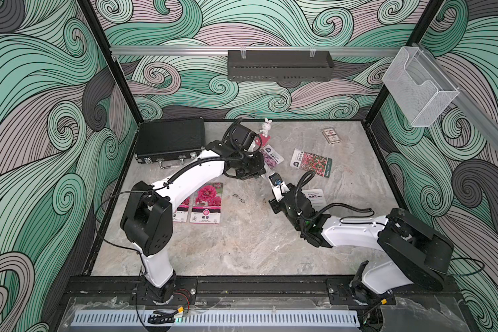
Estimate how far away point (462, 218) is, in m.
0.76
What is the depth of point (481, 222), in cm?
69.7
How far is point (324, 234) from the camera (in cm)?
61.8
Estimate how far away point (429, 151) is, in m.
0.89
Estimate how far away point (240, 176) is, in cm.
78.2
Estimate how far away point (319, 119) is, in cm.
126.5
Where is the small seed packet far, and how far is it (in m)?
(332, 137), 1.145 m
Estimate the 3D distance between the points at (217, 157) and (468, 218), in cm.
78.5
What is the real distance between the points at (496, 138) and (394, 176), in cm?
48.4
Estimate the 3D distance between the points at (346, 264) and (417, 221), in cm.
41.7
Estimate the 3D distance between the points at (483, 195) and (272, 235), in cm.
63.4
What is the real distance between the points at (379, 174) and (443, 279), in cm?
65.8
